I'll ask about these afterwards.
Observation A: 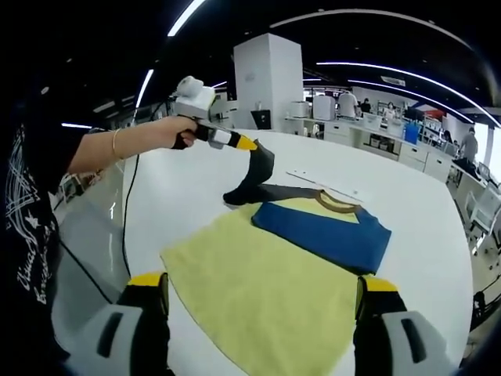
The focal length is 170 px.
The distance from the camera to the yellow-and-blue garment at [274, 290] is 233 mm.
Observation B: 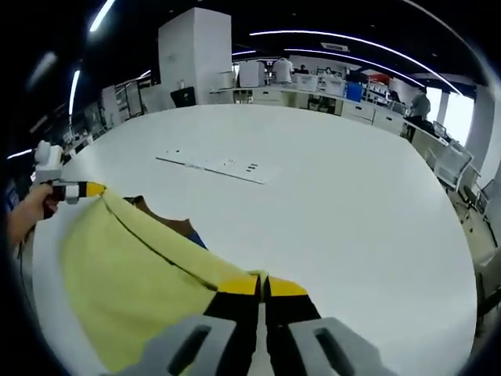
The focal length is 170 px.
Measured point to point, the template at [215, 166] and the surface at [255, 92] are 2077 mm apart.
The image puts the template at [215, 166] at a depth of 289 mm.
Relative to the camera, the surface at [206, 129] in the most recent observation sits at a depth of 470 mm.
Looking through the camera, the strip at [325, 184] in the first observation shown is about 507 mm away.
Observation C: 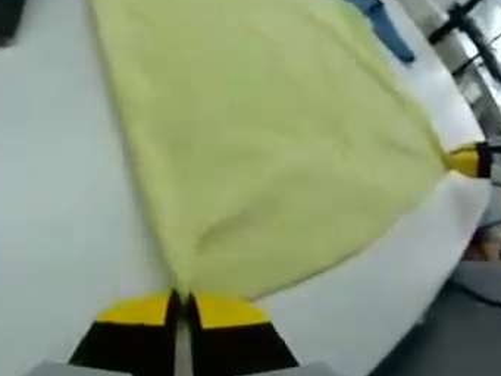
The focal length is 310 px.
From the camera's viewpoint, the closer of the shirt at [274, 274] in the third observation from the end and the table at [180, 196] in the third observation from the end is the shirt.
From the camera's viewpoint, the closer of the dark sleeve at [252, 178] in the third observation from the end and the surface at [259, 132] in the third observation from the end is the dark sleeve at [252, 178] in the third observation from the end.
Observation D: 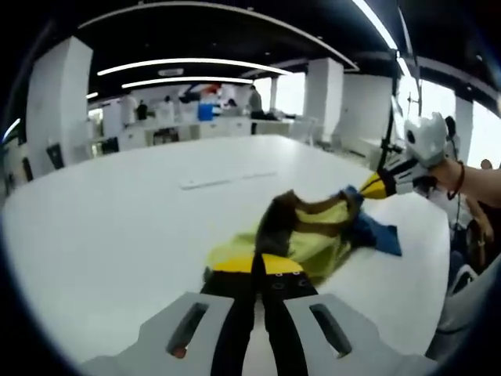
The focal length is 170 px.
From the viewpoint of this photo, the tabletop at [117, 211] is 273 mm away.
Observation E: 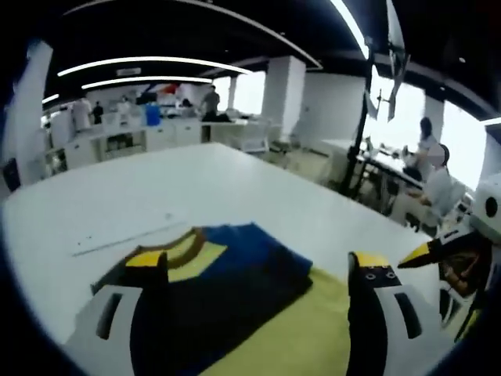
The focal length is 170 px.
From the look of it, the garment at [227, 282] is 204 mm from the camera.
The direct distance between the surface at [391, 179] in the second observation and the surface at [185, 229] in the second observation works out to 374 mm.
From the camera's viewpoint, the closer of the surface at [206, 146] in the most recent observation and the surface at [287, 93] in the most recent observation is the surface at [206, 146] in the most recent observation.
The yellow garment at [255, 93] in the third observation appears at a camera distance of 197 mm.
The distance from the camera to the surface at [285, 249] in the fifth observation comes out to 267 mm.
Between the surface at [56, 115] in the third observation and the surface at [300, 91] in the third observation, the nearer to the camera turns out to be the surface at [56, 115] in the third observation.
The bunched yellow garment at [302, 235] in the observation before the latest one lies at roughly 170 mm from the camera.
